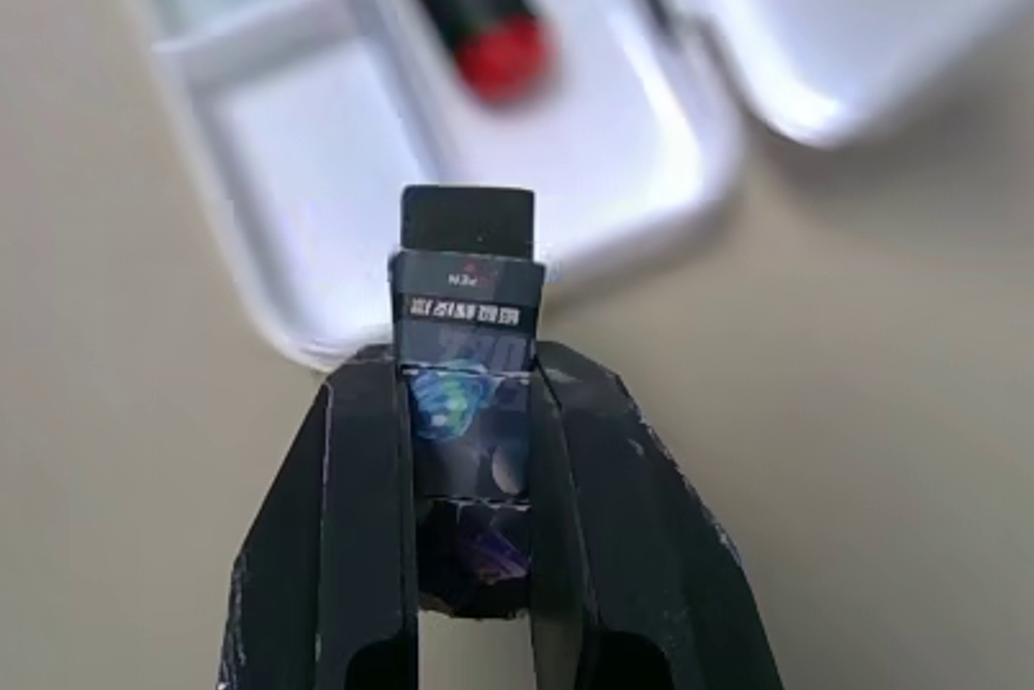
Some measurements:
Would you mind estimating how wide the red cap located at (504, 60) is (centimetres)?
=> 1.4
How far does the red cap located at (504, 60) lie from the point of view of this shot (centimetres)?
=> 16.8
